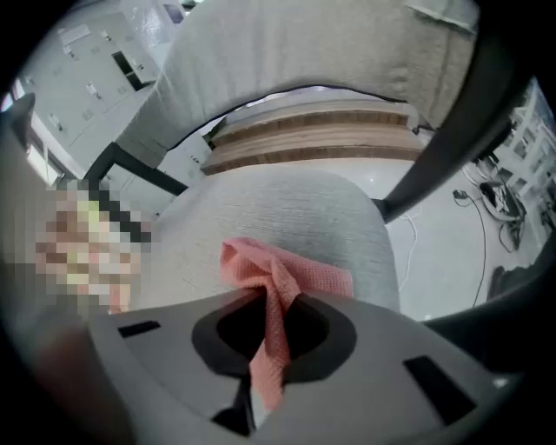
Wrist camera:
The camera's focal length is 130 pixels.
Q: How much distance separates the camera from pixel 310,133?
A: Approximately 818 millimetres.
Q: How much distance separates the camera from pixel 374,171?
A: Approximately 651 millimetres.
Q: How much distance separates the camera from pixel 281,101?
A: Approximately 1003 millimetres.
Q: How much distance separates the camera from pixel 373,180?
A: Approximately 632 millimetres.
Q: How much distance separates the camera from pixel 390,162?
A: Approximately 637 millimetres.
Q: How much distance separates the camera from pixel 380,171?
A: Approximately 640 millimetres.
